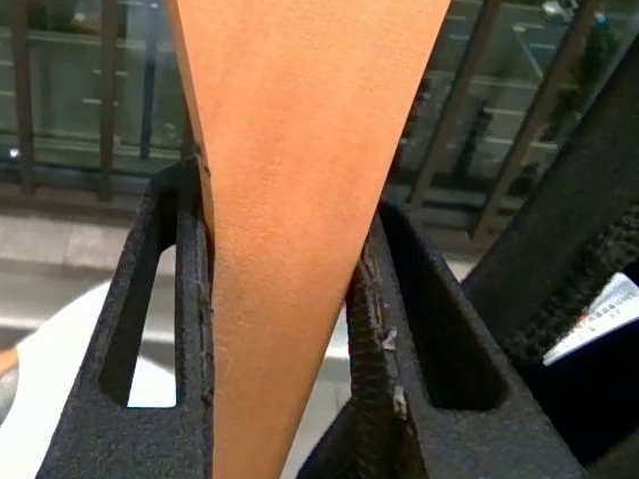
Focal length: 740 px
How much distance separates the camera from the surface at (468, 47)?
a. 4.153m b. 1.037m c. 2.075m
b
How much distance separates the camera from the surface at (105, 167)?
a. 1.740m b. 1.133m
b
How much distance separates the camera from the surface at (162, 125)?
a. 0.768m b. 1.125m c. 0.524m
b
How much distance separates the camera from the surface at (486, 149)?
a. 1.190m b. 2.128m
a
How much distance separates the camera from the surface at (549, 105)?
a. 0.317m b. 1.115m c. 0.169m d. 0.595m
b
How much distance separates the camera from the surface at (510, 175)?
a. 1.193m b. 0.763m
a
